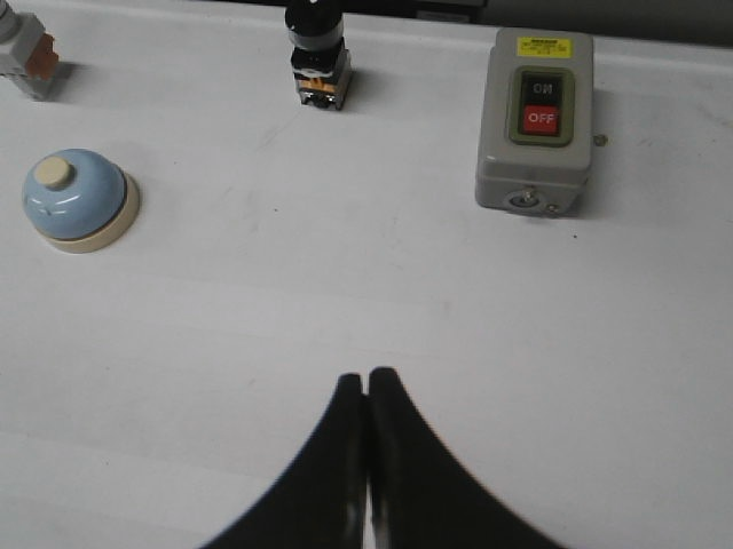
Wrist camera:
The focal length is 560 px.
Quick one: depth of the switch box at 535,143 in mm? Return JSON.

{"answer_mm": 303}

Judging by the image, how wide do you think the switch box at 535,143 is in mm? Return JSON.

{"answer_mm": 58}

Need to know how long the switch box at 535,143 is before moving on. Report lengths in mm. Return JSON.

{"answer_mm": 107}

